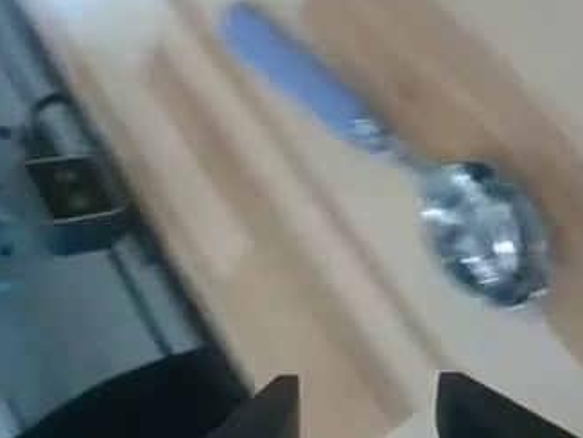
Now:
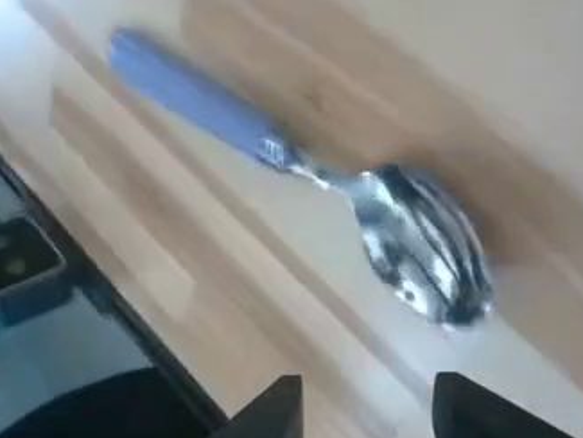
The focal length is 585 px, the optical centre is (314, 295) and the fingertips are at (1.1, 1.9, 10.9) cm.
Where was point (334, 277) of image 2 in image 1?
[390, 255]
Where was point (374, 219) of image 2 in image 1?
[446, 204]
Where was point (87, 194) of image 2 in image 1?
[161, 149]
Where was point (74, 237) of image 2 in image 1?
[134, 187]
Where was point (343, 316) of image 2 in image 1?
[389, 293]
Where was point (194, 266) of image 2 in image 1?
[253, 229]
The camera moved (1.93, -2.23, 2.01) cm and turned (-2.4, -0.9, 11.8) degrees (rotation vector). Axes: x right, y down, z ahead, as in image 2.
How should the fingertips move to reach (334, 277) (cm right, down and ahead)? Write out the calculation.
Match in image 1: (390, 255)
Lens distortion: small
Corrected for the turn = (390, 255) rotated by (2.4, 0.9, -11.8) degrees = (387, 215)
Parallax in y = 215 - 277 = -62 px
Pixels from centre = 215 - 295 = -80 px
Depth = (focal length × move down - pixels from centre × move ahead) / parallax = (585 × (-2.23) - (-80) × 2.01) / (-62) = (-1304.55 - (-160.8)) / (-62) = -1143.75 / (-62) = 18.4 cm
Right of the camera = (x - centre x) × depth / focal length = (334 - 314) × 18.4 / 585 = 0.6 cm
Down from the camera = (y - centre y) × depth / focal length = (277 - 295) × 18.4 / 585 = -0.6 cm
From the fingertips = (right, down, depth) - fingertips = (0.6, -0.6, 18.4) - (1.1, 1.9, 10.9) = (-0.5, -2.5, 7.5) cm
Between the fingers? no
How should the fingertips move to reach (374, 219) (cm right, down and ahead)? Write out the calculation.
Match in image 1: (446, 204)
Lens distortion: small
Corrected for the turn = (446, 204) rotated by (2.4, 0.9, -11.8) degrees = (433, 152)
Parallax in y = 152 - 219 = -67 px
Pixels from centre = 152 - 295 = -143 px
Depth = (focal length × move down - pixels from centre × move ahead) / parallax = (585 × (-2.23) - (-143) × 2.01) / (-67) = (-1304.55 - (-287.43)) / (-67) = -1017.12 / (-67) = 15.2 cm
Right of the camera = (x - centre x) × depth / focal length = (374 - 314) × 15.2 / 585 = 1.6 cm
Down from the camera = (y - centre y) × depth / focal length = (219 - 295) × 15.2 / 585 = -2.0 cm
From the fingertips = (right, down, depth) - fingertips = (1.6, -2.0, 15.2) - (1.1, 1.9, 10.9) = (0.5, -3.9, 4.3) cm
Between the fingers? no
